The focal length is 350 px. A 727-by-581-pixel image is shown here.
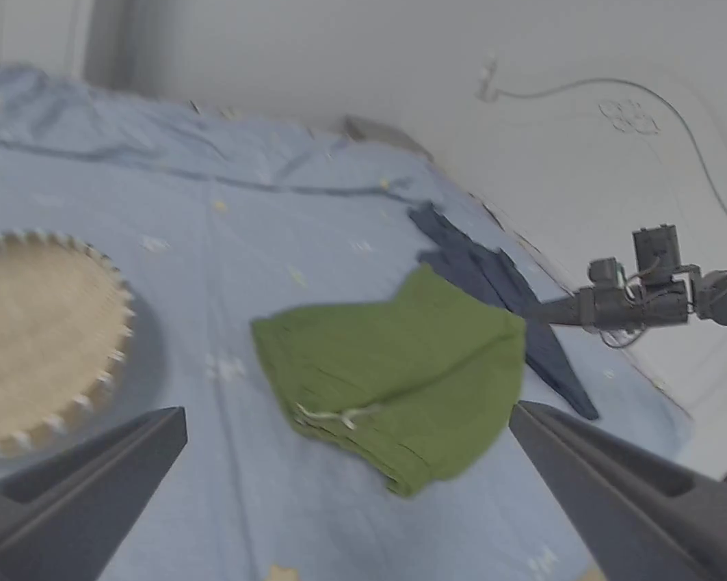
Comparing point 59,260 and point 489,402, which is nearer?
point 59,260

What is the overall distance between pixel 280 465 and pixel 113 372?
0.613 ft

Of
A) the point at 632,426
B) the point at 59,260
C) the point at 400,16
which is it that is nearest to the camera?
the point at 59,260

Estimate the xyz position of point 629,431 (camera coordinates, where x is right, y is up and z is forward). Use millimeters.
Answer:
(532, -298, 601)

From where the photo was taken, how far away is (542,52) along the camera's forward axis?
1.067 metres

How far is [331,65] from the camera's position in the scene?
1550 millimetres

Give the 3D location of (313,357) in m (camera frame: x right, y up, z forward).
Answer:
(-0.062, -0.084, 0.444)

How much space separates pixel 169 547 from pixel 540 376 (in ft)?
2.073

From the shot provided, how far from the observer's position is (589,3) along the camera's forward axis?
85.9cm

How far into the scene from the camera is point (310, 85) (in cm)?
158.7

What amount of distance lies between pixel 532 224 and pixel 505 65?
69.4 centimetres

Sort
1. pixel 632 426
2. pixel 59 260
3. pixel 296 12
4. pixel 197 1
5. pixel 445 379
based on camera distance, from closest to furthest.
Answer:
pixel 59 260 < pixel 445 379 < pixel 632 426 < pixel 197 1 < pixel 296 12

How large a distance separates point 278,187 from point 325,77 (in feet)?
3.753

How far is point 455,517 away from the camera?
0.371 meters

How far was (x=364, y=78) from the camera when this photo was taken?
5.441ft

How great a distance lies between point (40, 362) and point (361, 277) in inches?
20.40

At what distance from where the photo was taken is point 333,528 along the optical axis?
1.044 feet

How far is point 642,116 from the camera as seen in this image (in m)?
0.785

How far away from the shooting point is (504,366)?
59.2 centimetres

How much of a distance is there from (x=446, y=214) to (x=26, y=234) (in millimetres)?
1058

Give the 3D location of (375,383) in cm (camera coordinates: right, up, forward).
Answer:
(1.6, -11.5, 43.6)

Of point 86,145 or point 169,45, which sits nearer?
point 86,145

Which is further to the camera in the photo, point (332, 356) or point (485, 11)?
point (485, 11)
